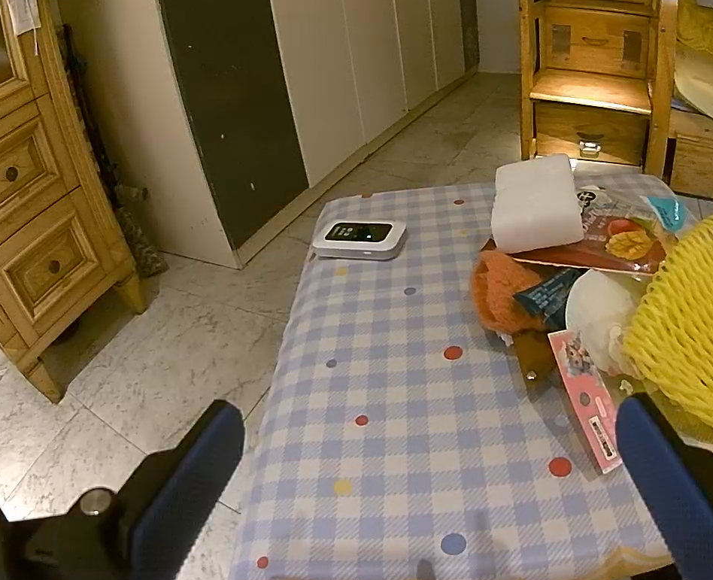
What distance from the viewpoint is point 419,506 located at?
0.262m

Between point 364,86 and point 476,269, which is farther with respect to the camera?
point 364,86

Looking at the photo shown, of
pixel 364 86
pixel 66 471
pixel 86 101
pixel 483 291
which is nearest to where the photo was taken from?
pixel 483 291

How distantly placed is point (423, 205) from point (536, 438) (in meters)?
0.340

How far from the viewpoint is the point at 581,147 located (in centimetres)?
143.2

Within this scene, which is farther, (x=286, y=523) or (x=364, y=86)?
(x=364, y=86)

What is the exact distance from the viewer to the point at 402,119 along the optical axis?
1.933 metres

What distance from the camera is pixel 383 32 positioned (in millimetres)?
1631

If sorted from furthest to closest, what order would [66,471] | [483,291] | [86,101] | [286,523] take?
[86,101] → [66,471] → [483,291] → [286,523]

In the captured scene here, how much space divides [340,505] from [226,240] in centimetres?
107.0

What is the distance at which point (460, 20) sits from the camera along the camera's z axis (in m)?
2.212

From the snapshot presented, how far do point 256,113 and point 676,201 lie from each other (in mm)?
1128

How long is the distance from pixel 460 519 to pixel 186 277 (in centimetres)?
123.6

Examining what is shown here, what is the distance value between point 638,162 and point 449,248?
4.255 ft

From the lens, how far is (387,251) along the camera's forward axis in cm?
46.4

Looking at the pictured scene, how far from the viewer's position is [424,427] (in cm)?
30.8

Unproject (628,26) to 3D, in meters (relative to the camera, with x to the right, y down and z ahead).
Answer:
(0.931, -0.948, 1.241)

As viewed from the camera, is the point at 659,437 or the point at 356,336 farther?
the point at 356,336

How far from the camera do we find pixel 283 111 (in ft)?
4.258

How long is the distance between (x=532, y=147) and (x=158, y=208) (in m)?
1.253

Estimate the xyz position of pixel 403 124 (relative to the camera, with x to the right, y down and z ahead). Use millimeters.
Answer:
(193, -728, 1945)

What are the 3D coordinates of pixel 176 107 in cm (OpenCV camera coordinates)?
(-45.6, -43.6, 101.9)

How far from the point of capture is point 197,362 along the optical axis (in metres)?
1.038
